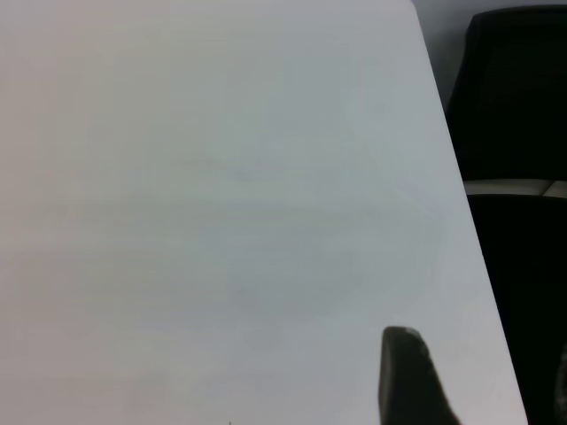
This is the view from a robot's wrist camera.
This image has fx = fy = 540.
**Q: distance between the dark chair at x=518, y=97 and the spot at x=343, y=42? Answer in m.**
Roughly 0.401 m in a straight line.

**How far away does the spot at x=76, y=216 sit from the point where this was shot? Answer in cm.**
Close to 52.3 cm.

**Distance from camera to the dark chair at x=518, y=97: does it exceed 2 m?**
no

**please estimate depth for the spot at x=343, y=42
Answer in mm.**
That's 685 mm.

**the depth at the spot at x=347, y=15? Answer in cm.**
71.2 cm, roughly.

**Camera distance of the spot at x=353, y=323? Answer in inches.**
I'd say 19.3 in.

